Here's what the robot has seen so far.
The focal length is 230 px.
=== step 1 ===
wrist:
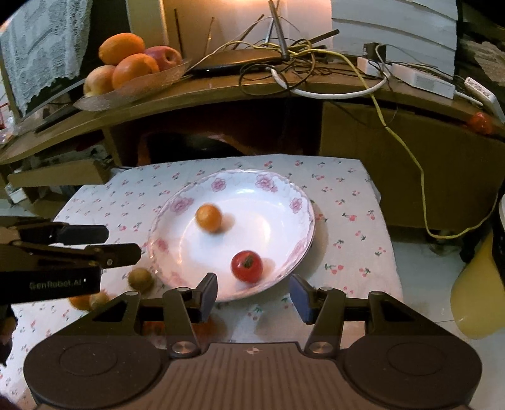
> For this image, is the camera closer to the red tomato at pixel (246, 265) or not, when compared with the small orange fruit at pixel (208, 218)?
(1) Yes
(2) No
1
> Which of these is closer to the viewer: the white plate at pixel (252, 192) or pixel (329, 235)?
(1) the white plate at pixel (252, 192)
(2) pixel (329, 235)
2
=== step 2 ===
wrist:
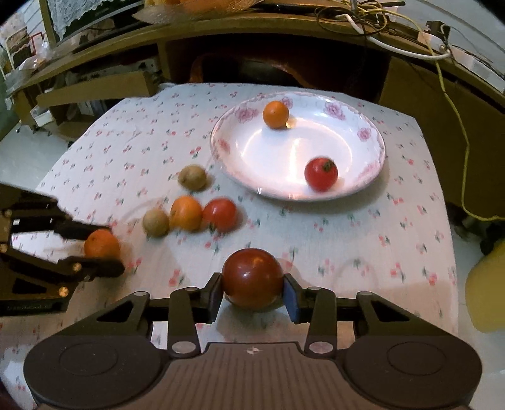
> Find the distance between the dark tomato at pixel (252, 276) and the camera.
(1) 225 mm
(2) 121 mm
2
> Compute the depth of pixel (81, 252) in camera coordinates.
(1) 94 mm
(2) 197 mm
2
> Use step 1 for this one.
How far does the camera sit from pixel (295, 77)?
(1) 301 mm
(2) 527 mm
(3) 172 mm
1
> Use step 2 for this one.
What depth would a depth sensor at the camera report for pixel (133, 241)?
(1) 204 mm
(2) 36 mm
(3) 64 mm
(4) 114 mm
1
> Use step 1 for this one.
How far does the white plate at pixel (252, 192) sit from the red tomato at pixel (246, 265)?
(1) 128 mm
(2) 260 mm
1
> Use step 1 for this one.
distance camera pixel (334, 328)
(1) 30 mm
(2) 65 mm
2
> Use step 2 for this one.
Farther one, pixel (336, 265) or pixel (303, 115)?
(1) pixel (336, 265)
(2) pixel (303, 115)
2
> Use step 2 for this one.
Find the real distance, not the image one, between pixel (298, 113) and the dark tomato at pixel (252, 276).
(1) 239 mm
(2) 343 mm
1
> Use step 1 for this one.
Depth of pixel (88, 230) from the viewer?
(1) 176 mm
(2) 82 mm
1
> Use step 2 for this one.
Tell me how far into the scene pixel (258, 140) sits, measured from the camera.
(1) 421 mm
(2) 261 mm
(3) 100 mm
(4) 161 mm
2
